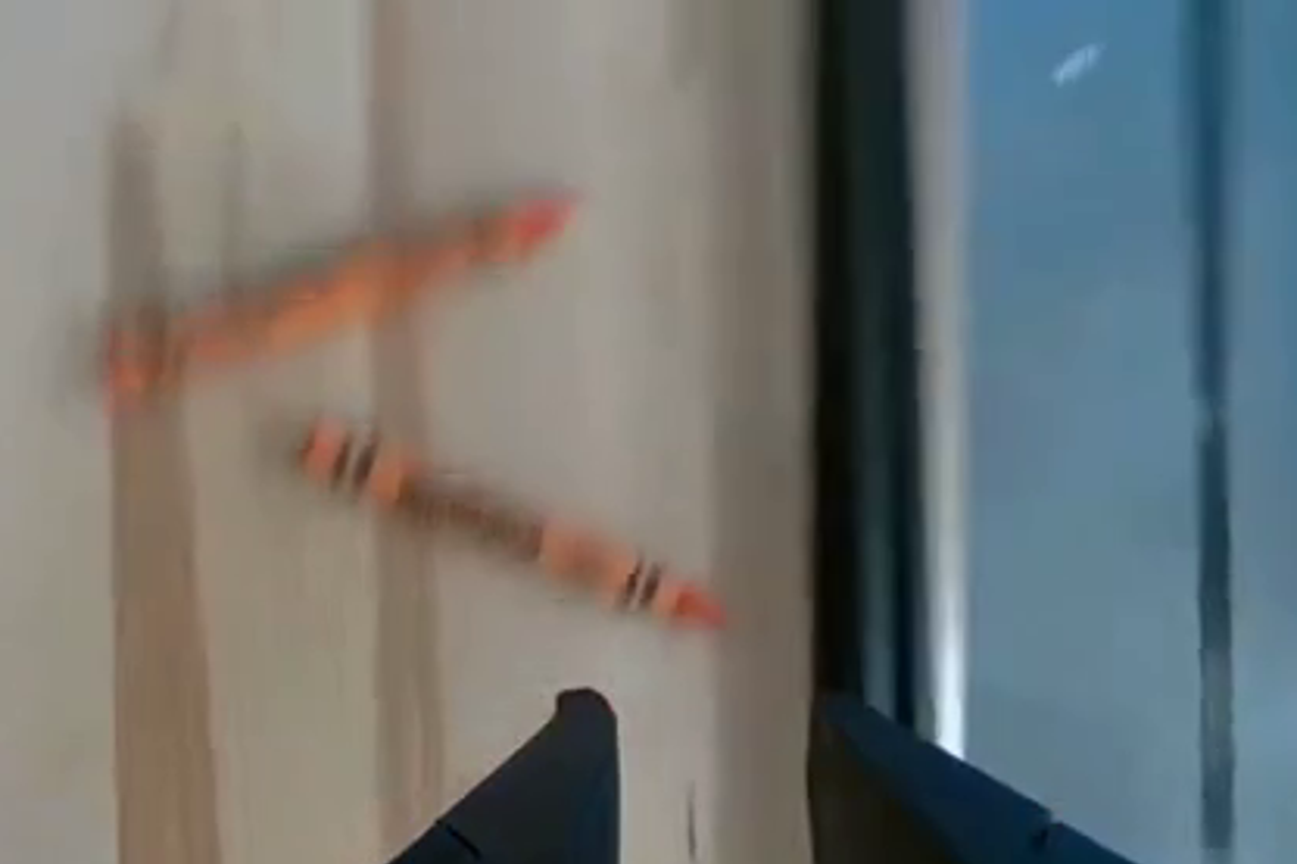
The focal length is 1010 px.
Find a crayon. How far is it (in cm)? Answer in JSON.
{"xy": [347, 456], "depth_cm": 18.6}
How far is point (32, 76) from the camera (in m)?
0.165
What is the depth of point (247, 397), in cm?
17.8
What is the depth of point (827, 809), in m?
0.095
